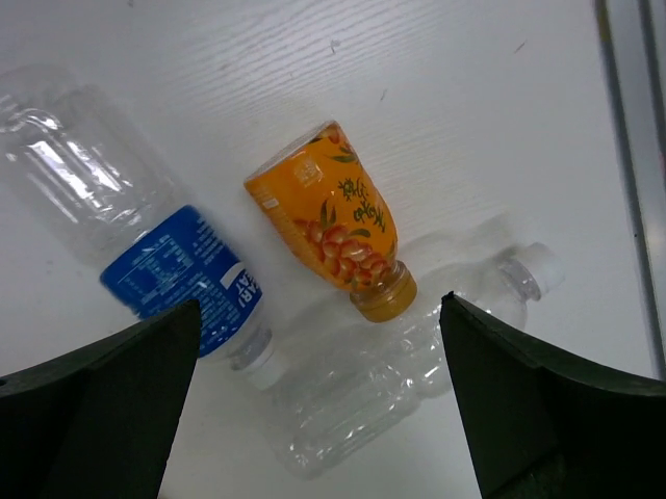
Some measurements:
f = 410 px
Q: What side-to-side motion aligns the claw with the bottle seen at (77, 163)?
A: Left: 15.4 cm
Q: Along the gripper's pointing direction, would the white cap seen at (537, 259) lie beyond a 3.5 cm advance?
A: Yes
Q: Q: lateral offset of the white cap seen at (537, 259) from the end effector's fingertips.
A: Right: 13.4 cm
Q: What distance is the bottle seen at (77, 163) from the camera at?
A: 25.3 cm
